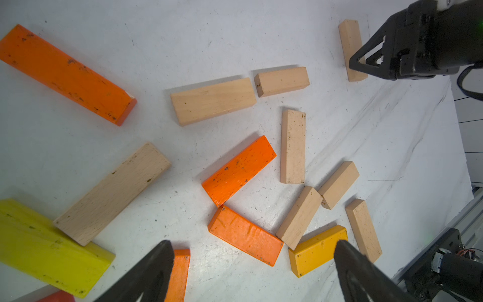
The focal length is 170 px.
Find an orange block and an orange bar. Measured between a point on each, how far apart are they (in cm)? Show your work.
Orange block: at (86, 83), depth ≈ 14.2 cm
Orange bar: at (229, 225), depth ≈ 18.1 cm
Difference in the image plane ≈ 17.2 cm
Depth difference = 18.1 - 14.2 = 3.9 cm
Total distance = sqrt(difference in the image plane^2 + depth difference^2) = sqrt(17.2^2 + 3.9^2) = 17.6 cm
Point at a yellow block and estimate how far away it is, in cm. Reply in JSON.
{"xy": [312, 253], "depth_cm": 21.8}
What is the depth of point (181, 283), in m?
0.16
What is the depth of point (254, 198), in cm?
20.8
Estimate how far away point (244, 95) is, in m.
0.20
